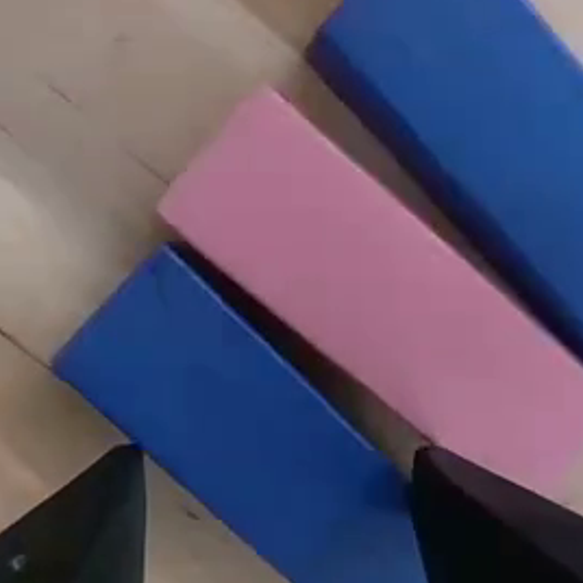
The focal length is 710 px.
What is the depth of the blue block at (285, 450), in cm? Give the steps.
Actual size ≈ 2.4 cm
Endpoints: (222, 521), (329, 403)
Size in the image = sqrt((329 - 222)^2 + (521 - 403)^2) = 159 px
Depth = focal length * actual size / size in the image = 710 * 2.4 / 159 = 10.7 cm
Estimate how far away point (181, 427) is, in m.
0.11
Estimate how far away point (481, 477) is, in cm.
9.4
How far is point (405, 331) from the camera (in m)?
0.10
